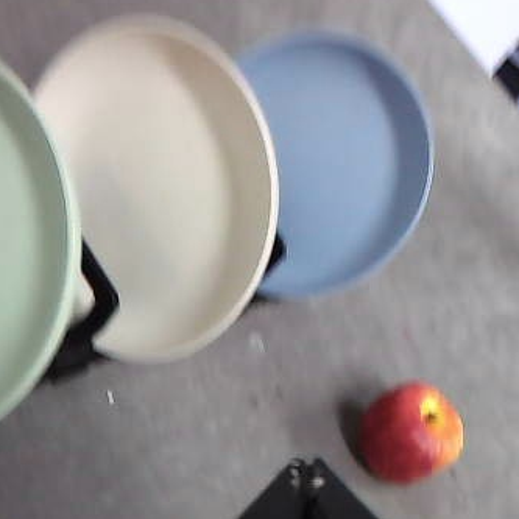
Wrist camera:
[request] Facing the same way as the lens, would the apple be off to your right or left?
a. right
b. left
[reply] a.
[request] To push the apple off the nearer of the photo's left and right edges, which side of it do I poke, right or left?
a. left
b. right
[reply] a.
